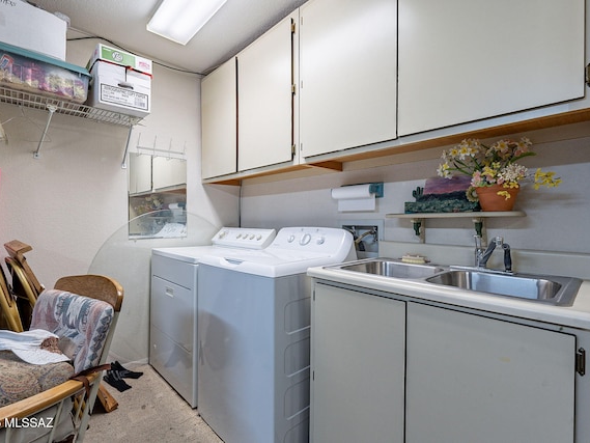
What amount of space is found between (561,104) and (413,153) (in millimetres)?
749

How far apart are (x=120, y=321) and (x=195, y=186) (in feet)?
4.12

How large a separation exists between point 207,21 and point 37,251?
1914 millimetres

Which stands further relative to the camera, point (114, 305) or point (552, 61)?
point (114, 305)

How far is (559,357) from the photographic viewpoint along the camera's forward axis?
32.0 inches

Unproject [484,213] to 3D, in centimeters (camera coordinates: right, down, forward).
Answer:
(86, -4, 137)

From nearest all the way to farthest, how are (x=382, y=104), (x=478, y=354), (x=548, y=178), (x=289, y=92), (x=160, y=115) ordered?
(x=478, y=354), (x=548, y=178), (x=382, y=104), (x=289, y=92), (x=160, y=115)

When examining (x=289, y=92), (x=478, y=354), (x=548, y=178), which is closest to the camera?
(x=478, y=354)

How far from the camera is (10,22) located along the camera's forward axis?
1.54 meters

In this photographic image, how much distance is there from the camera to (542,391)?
84 centimetres

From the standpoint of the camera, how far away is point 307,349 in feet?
5.20

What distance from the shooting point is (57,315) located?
4.29ft

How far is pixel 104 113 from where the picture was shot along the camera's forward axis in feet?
6.61

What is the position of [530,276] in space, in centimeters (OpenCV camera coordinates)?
(99, 23, 127)

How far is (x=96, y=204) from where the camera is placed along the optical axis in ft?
7.40

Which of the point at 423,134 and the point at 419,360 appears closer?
the point at 419,360

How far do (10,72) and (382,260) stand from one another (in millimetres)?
2197

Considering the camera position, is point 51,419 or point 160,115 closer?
point 51,419

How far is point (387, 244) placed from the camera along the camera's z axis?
1.84 metres

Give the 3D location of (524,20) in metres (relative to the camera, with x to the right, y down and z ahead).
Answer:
(0.81, -0.71, 1.07)

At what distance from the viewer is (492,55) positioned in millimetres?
1141

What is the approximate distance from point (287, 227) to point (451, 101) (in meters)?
1.39

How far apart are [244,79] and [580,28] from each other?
188 centimetres
